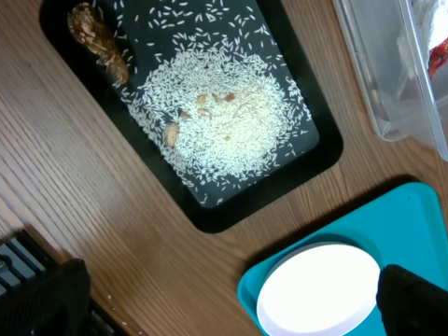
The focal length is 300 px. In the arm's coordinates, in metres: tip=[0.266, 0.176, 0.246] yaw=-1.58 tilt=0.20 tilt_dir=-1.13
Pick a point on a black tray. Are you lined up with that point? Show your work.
Black tray: at (212, 219)
Spot straight below the gripper: (193, 116)
Offset right in the image ≈ 0.018 m
Offset up in the image ≈ -0.127 m
Image right, in the arm's axes = (cos(yaw), sin(yaw)) = (cos(-1.58), sin(-1.58)) = (-0.009, -1.000)
Image up, in the arm's axes = (-sin(yaw), cos(yaw)) = (1.000, -0.009)
Move = offset right · image right + offset up · image up = 0.018 · (-0.009, -1.000) + (-0.127) · (1.000, -0.009) = (-0.127, -0.017) m
Target = tip + move = (0.266, 0.176) + (-0.127, -0.017) = (0.139, 0.159) m
Distance to move = √((-0.127)² + (-0.017)²) = 0.128 m
Lined up (within 0.02 m)? 0.128 ≥ 0.02, so no
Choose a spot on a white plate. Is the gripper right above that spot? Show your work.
White plate: at (315, 301)
Spot straight below the gripper: (193, 116)
Offset right in the image ≈ 0.173 m
Offset up in the image ≈ -0.284 m
Image right, in the arm's axes = (cos(yaw), sin(yaw)) = (cos(-1.58), sin(-1.58)) = (-0.009, -1.000)
Image up, in the arm's axes = (-sin(yaw), cos(yaw)) = (1.000, -0.009)
Move = offset right · image right + offset up · image up = 0.173 · (-0.009, -1.000) + (-0.284) · (1.000, -0.009) = (-0.286, -0.170) m
Target = tip + move = (0.266, 0.176) + (-0.286, -0.170) = (-0.020, 0.006) m
Distance to move = √((-0.286)² + (-0.170)²) = 0.333 m
Lined up (within 0.02 m)? 0.333 ≥ 0.02, so no
